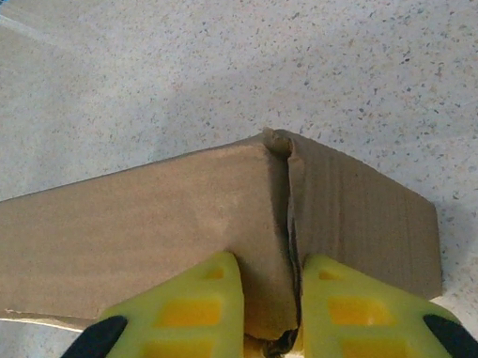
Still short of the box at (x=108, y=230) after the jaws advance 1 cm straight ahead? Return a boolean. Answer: True
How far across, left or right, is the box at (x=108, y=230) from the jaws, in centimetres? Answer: 5.6 cm to the left
